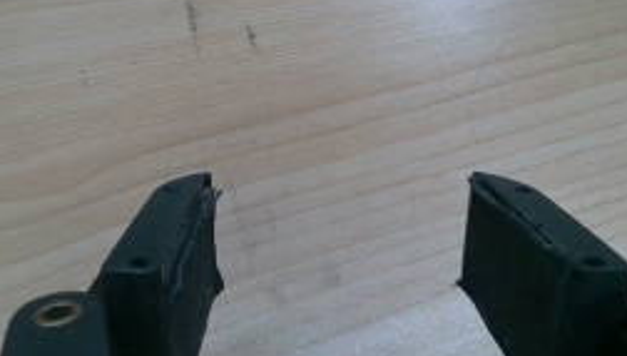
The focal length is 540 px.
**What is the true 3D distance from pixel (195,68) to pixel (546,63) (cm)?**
12.9

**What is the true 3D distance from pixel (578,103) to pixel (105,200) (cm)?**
16.3

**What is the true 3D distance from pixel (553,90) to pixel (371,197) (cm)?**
8.1

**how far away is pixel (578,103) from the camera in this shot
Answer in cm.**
19.3

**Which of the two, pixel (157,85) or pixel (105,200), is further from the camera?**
pixel (157,85)

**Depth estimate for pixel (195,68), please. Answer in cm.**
19.8

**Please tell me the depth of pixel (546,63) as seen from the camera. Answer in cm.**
20.3

